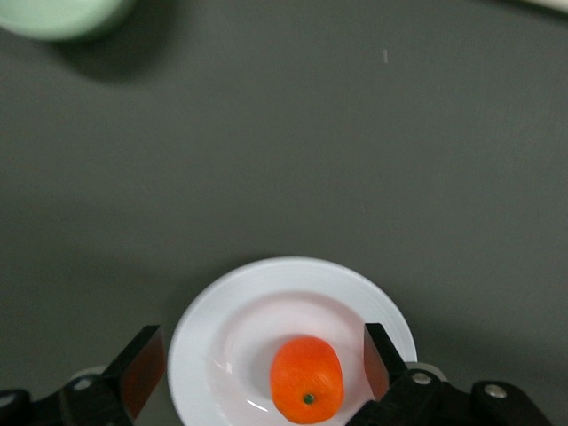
remaining fingertip advance to the orange (cm) = 11
remaining fingertip advance to the pale plate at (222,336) (cm) = 15
end effector line-up move for the orange (cm) = right: 3, down: 8
the pale plate left or right of hand = left
